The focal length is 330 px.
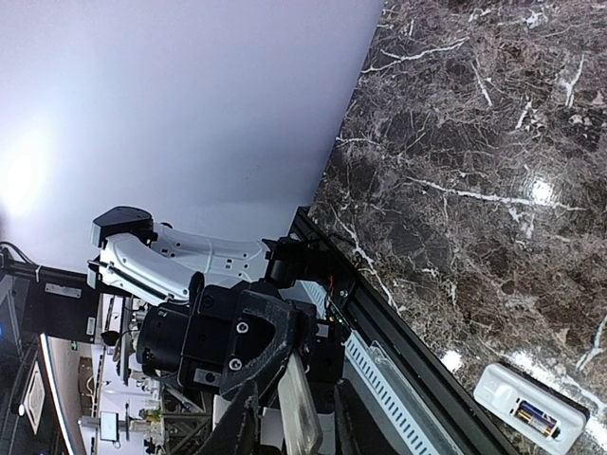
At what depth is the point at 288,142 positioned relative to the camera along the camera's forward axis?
0.715m

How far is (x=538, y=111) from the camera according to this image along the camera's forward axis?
286 millimetres

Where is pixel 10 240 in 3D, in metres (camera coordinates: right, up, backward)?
(-0.678, -0.029, -0.570)

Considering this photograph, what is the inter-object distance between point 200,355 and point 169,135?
1.835 feet

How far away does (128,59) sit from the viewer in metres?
0.532

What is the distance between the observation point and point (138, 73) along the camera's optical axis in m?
0.552

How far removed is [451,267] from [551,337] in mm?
160

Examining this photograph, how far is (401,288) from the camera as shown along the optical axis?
0.453 metres

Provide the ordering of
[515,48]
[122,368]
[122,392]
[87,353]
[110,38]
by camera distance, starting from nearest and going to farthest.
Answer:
[515,48]
[110,38]
[122,368]
[122,392]
[87,353]

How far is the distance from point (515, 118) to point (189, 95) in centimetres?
58.2

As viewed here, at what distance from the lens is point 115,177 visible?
621mm

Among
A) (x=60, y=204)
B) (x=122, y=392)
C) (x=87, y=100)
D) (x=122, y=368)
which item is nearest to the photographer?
(x=87, y=100)

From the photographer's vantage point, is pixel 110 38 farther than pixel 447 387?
Yes

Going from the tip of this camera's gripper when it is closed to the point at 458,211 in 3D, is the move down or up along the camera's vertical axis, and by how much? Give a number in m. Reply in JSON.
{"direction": "up", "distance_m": 0.073}

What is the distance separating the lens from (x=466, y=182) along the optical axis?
37.9cm

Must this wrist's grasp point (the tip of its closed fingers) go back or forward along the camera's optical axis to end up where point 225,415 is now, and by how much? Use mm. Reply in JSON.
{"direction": "back", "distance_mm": 23}

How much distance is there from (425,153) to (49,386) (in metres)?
6.080

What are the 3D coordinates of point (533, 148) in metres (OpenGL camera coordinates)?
(0.271, 0.090, -0.292)

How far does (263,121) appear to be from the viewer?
26.72 inches

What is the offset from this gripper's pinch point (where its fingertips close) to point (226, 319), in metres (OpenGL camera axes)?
(-0.042, -0.004, -0.095)

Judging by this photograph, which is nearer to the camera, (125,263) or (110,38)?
(125,263)

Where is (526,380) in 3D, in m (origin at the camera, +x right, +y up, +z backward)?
(0.235, -0.154, -0.245)

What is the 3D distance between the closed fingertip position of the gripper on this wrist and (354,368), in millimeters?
460

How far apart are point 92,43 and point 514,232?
771mm

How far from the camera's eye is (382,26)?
59.4 centimetres

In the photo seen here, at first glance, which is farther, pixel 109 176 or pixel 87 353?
pixel 87 353

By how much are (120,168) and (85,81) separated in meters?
0.202
